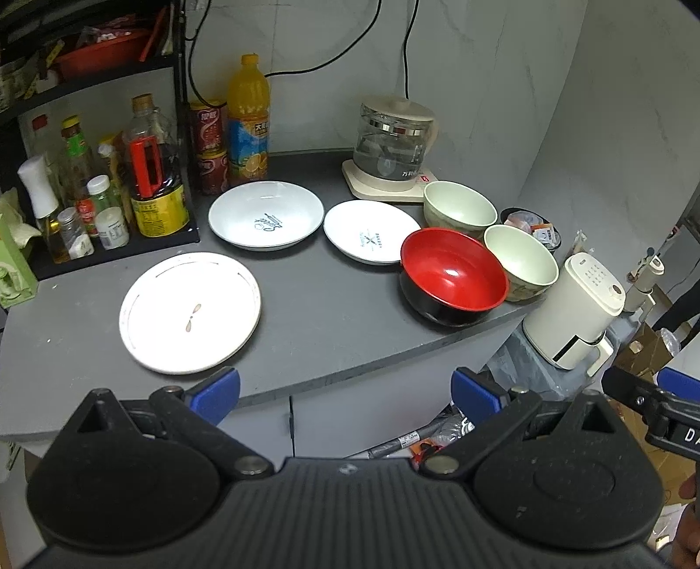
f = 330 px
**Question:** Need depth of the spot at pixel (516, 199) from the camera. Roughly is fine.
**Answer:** 45 inches

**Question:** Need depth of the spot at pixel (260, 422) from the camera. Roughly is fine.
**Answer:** 18 inches

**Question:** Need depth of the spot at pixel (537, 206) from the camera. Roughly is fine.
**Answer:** 41 inches

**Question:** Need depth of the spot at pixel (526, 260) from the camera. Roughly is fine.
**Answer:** 21 inches

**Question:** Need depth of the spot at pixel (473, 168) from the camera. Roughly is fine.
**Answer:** 37 inches

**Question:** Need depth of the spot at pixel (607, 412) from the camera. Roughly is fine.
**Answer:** 3 inches

